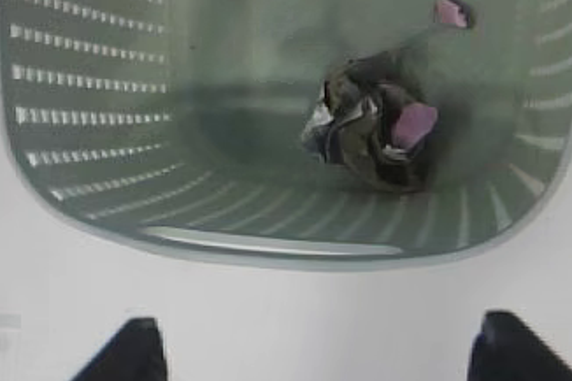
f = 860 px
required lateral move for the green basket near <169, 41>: Left
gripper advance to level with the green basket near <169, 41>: 20 cm
